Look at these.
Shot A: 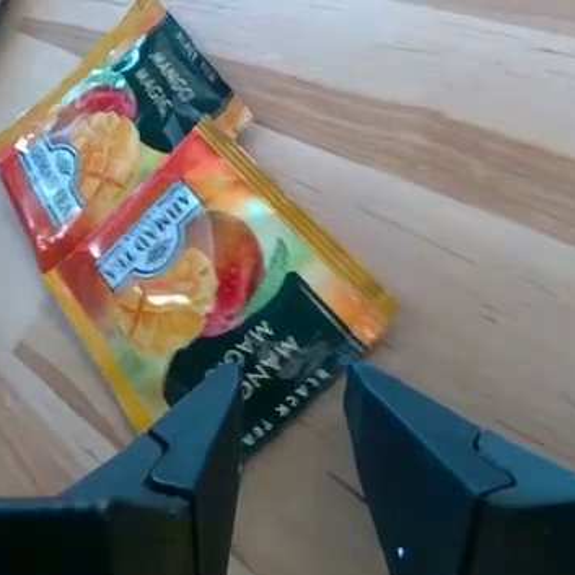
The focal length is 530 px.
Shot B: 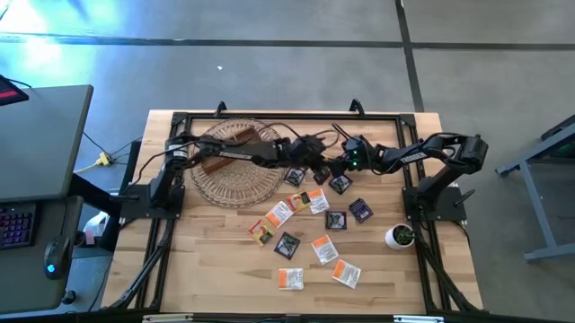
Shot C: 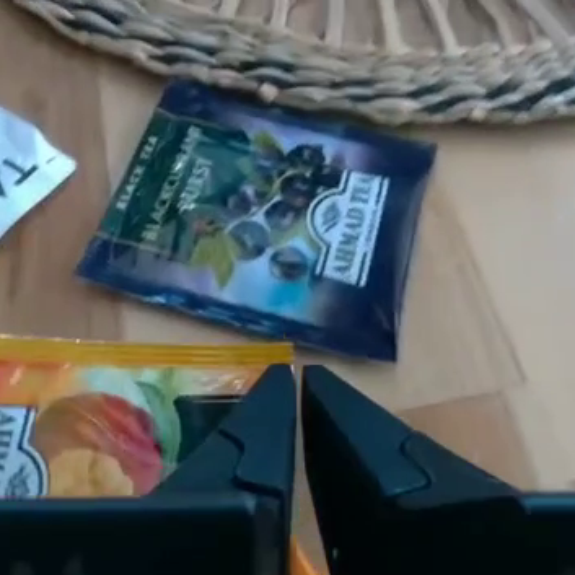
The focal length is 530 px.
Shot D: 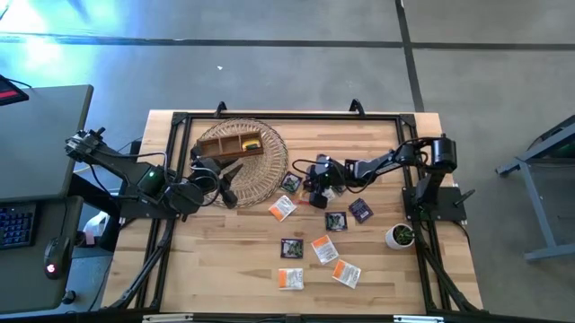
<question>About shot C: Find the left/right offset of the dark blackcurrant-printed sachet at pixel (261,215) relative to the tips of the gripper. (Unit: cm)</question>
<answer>Left: 0.9 cm.</answer>
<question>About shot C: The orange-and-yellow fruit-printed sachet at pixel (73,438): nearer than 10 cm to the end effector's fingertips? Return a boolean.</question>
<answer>True</answer>
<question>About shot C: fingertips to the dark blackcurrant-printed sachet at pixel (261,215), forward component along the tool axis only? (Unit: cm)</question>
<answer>3.4 cm.</answer>
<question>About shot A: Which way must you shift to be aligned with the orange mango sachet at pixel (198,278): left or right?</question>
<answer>Left.</answer>
